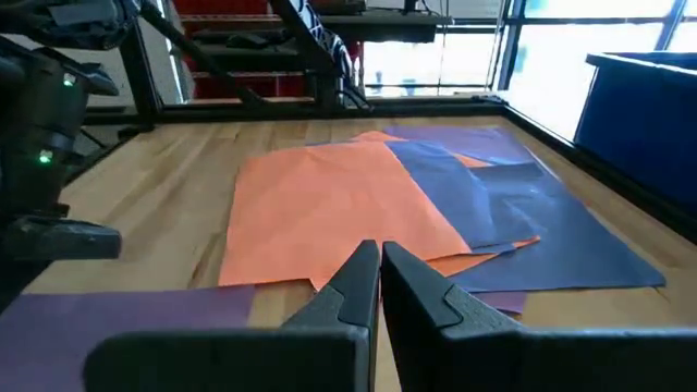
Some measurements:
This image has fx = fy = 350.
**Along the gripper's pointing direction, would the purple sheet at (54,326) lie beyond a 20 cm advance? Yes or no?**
No

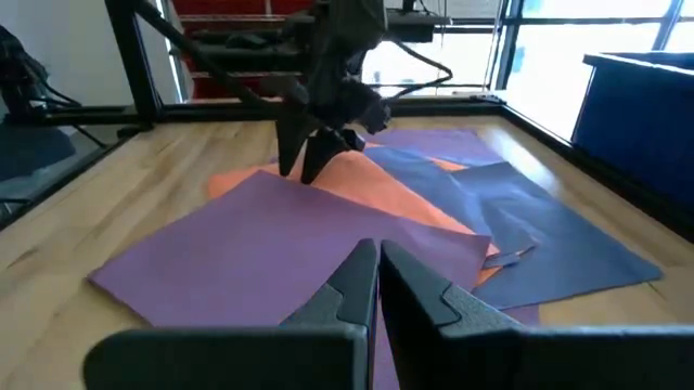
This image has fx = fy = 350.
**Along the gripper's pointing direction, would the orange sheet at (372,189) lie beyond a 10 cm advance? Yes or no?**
Yes

